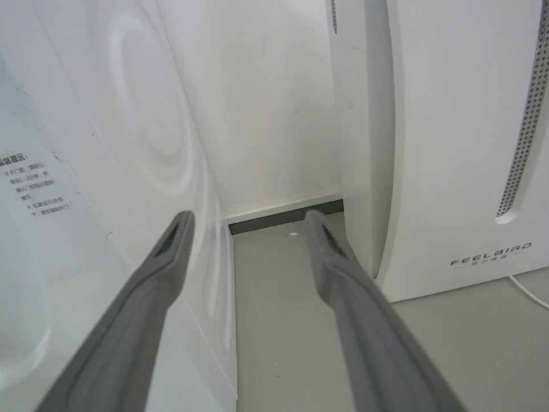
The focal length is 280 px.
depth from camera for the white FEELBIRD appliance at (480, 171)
411 millimetres
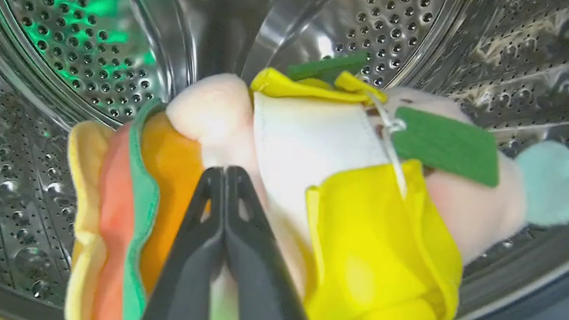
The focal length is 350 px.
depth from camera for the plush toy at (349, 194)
97 millimetres
